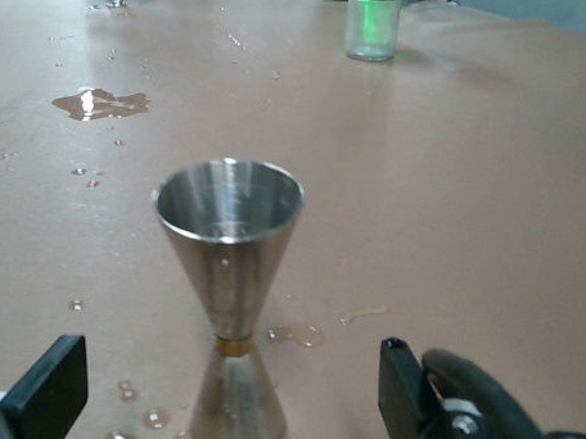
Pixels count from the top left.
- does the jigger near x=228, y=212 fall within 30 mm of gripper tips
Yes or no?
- no
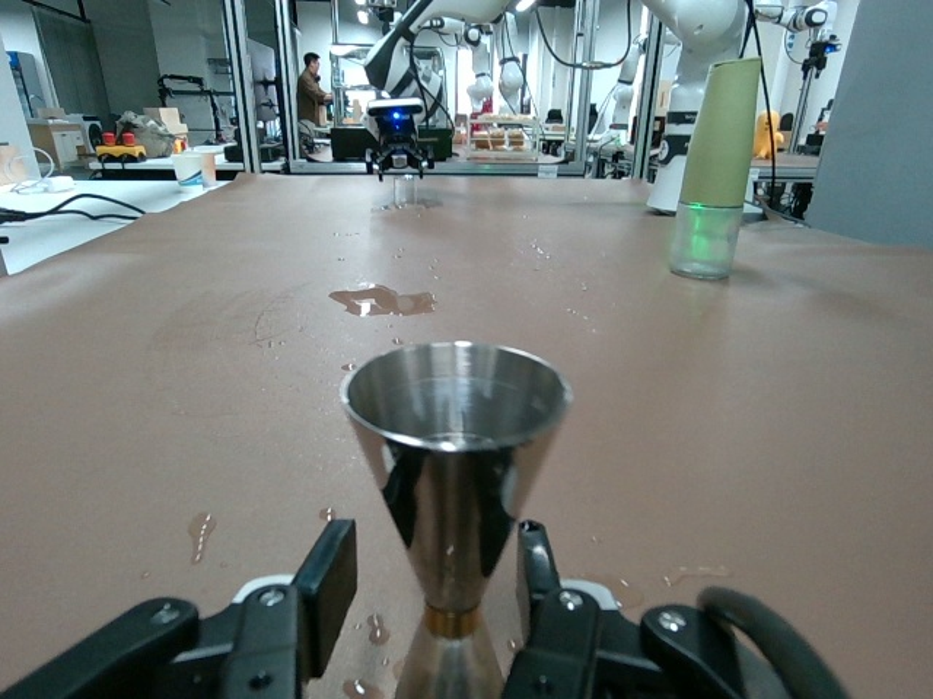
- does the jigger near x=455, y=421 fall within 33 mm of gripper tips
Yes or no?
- no
